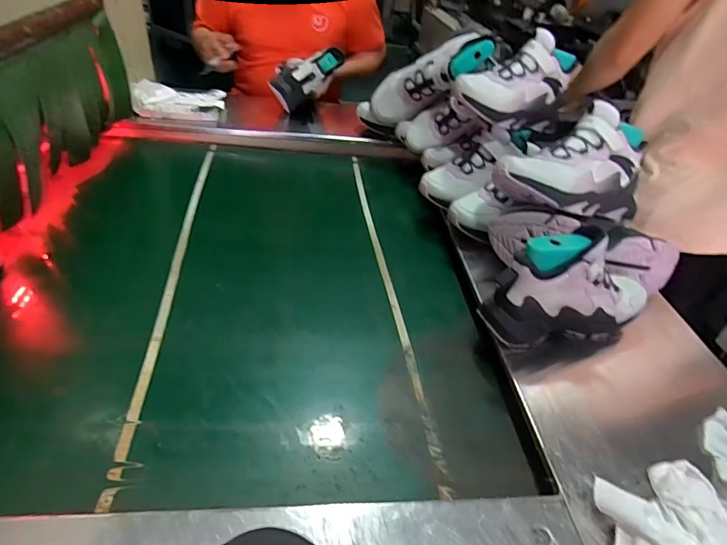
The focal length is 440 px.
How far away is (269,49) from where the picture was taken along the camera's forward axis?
1.245 metres

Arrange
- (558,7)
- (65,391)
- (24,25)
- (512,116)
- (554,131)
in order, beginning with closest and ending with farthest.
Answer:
(65,391)
(24,25)
(512,116)
(554,131)
(558,7)

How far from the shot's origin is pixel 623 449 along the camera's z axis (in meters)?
0.464

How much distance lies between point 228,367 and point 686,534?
18.22 inches

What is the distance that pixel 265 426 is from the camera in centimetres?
46.8

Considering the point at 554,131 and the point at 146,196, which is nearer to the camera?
the point at 554,131

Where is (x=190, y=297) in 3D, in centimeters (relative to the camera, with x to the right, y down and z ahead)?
(-23.0, 3.4, 59.2)

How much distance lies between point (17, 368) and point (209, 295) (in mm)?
218

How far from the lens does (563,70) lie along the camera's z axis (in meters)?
0.755

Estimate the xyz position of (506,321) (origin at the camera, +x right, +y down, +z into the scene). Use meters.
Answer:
(0.172, 0.059, 0.535)

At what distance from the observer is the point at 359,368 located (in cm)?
54.4

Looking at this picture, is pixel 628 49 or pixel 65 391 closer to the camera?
pixel 65 391

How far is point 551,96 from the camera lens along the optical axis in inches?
29.35

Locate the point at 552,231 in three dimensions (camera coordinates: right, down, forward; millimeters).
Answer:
(263, -57, 618)

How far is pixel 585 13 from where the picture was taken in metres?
1.420

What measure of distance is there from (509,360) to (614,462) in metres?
0.147

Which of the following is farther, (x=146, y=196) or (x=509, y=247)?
(x=146, y=196)

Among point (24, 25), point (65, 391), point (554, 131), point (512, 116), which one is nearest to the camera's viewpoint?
point (65, 391)

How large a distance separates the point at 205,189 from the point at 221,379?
43.6 centimetres

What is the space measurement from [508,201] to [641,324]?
25.8 cm

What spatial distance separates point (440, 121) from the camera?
34.07 inches

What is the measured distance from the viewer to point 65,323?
0.675m

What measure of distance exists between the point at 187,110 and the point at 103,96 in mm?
202
